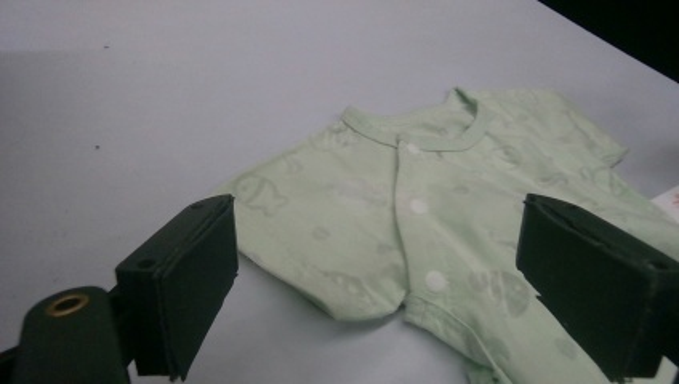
<question>Does pixel 410,135 lie farther from the camera than pixel 434,95?</question>
<answer>No.</answer>
<question>What's the camera depth reading for pixel 144,204? I need it in cm. A rough figure will do. Write numbers in words.</question>
<answer>Sixteen centimetres.</answer>
<question>Could you work out the distance between pixel 642,178 and pixel 598,181? I need it in cm. A rough figure will do. Write numbers in words.</question>
<answer>Six centimetres.</answer>
<question>how far apart pixel 52,258 and pixel 410,135
I need it in cm. A rough figure will do. Write numbers in words.</question>
<answer>Nineteen centimetres.</answer>
<question>Tell me: pixel 598,181 or pixel 52,258, which is nearer the camera?</question>
<answer>Pixel 52,258.</answer>
